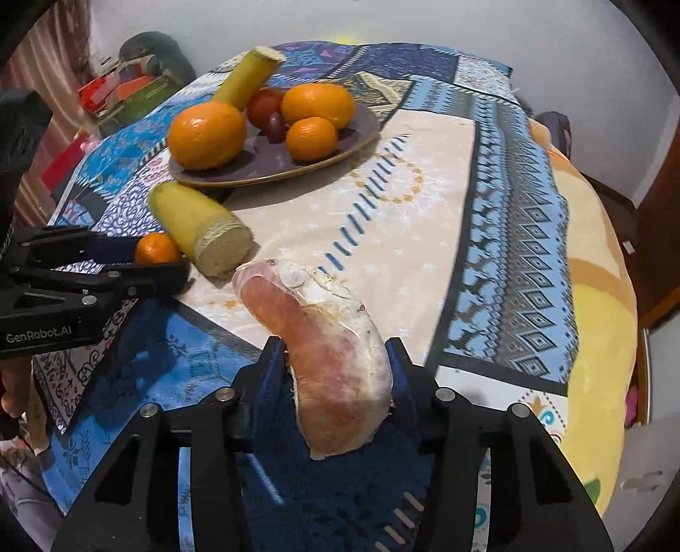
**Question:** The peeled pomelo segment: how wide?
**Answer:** about 1.6 inches

